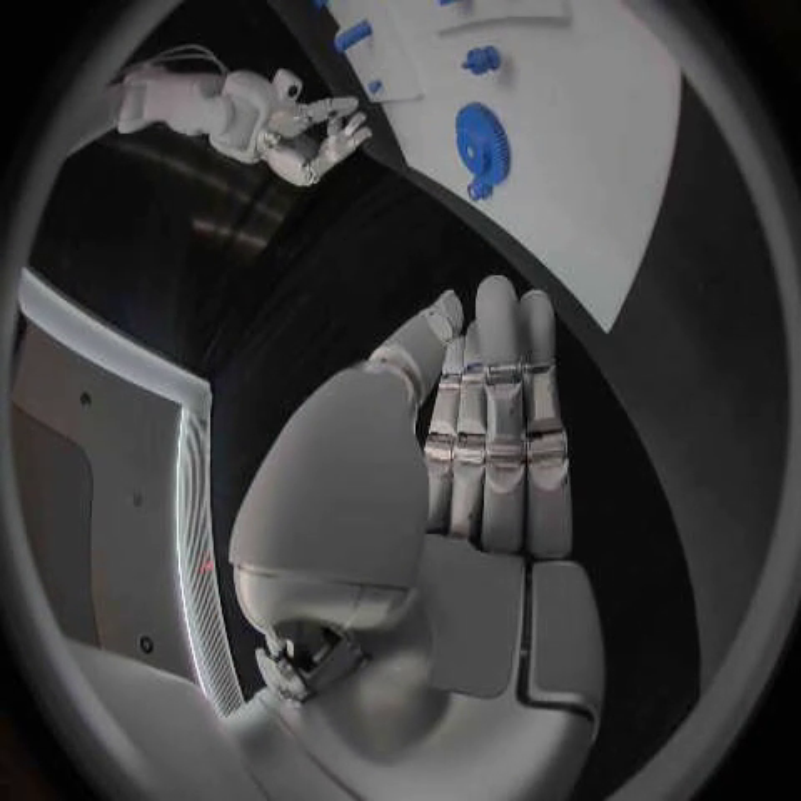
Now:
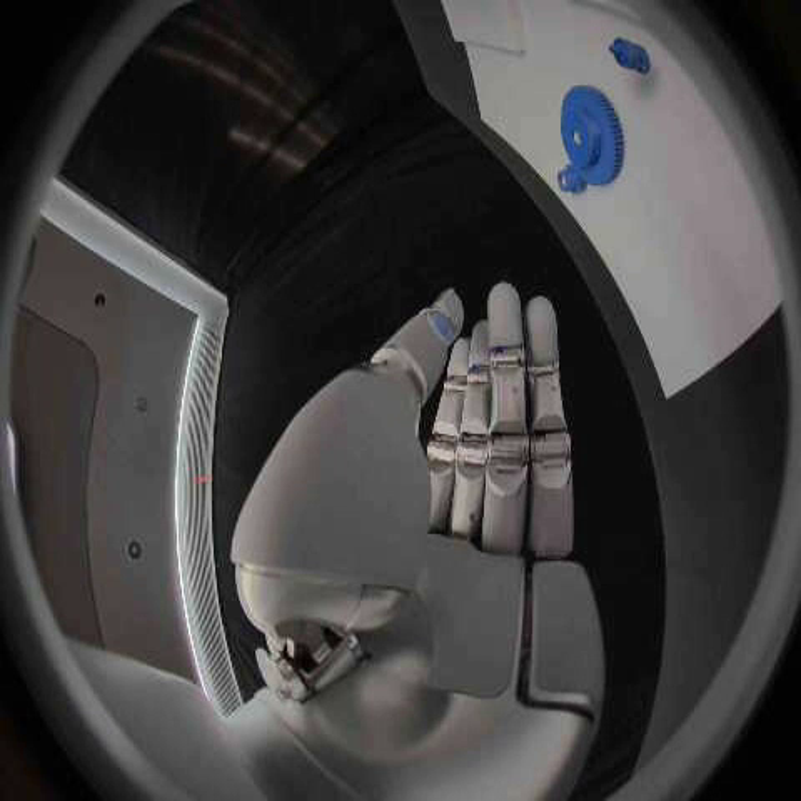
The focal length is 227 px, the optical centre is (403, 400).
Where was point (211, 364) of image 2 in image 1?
[200, 450]
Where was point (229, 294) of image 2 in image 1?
[210, 379]
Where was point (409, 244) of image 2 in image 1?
[371, 295]
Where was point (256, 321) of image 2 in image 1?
[238, 401]
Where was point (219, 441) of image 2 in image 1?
[217, 526]
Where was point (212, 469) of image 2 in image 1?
[214, 555]
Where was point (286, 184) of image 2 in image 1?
[251, 264]
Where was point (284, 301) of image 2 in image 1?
[263, 376]
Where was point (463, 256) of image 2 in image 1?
[421, 292]
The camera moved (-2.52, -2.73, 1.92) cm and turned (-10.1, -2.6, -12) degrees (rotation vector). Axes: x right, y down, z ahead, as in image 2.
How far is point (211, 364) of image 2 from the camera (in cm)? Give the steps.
Match in image 1: (200, 450)
Lens distortion: too large to triangulate
Depth ≈ 127.3 cm
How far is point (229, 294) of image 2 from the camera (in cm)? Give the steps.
Match in image 1: (210, 379)
Lens distortion: too large to triangulate
Depth ≈ 143.8 cm
